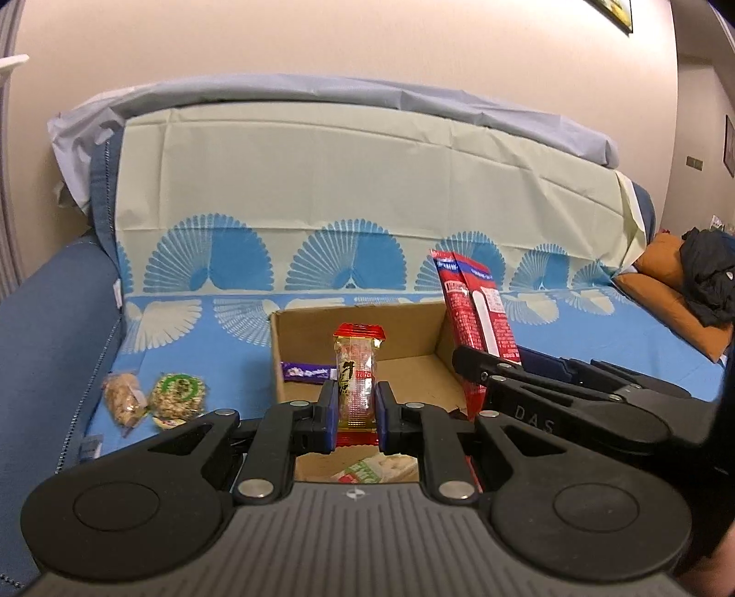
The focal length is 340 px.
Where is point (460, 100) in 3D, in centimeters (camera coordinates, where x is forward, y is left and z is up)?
(76.3, -27.2, 55.5)

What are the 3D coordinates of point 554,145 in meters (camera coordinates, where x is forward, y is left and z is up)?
(0.849, -0.611, 0.505)

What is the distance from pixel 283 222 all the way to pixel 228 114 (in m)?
0.26

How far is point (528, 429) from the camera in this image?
0.268 feet

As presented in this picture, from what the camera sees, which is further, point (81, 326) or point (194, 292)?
point (194, 292)

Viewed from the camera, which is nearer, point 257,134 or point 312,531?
point 312,531

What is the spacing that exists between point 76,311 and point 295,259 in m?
0.45

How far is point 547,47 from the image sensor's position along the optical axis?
79.0 cm

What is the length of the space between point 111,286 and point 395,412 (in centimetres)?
63.3

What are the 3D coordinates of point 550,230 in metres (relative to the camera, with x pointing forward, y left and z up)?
(0.888, -0.575, 0.230)

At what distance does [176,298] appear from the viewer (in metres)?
0.64

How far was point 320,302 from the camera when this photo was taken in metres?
0.72

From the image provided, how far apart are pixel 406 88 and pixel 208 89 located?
45.7cm

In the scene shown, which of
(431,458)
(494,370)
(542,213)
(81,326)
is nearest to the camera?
(431,458)

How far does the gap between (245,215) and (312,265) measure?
178mm

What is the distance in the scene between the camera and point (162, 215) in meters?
0.58

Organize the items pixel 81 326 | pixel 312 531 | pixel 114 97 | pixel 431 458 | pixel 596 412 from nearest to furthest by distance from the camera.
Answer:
pixel 312 531 → pixel 431 458 → pixel 596 412 → pixel 81 326 → pixel 114 97

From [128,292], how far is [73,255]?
15.0 centimetres

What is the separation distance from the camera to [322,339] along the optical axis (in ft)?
1.64

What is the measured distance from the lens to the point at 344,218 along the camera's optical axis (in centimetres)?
71.0

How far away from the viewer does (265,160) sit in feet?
2.05

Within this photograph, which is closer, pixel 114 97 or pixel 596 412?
pixel 596 412

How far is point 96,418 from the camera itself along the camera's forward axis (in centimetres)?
38.1
